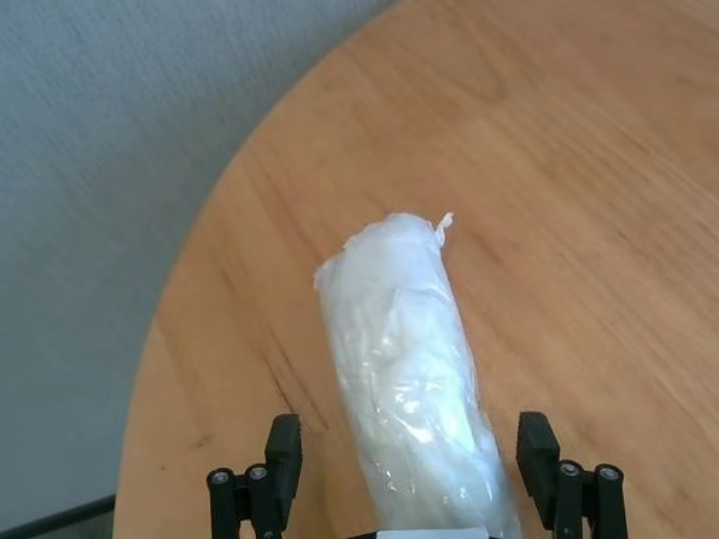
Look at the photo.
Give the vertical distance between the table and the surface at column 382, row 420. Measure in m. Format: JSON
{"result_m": 0.041}
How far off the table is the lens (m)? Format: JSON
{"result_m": 0.200}
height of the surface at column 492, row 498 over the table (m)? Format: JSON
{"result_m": 0.034}
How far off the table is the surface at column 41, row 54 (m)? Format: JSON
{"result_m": 0.027}
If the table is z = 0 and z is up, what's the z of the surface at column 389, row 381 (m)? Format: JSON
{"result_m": 0.044}
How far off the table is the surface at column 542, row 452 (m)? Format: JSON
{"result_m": 0.036}
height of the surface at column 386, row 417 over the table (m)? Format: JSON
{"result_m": 0.042}
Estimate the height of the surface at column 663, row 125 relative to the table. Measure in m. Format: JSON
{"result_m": 0.000}
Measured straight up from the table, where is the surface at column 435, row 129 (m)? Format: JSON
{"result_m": 0.000}
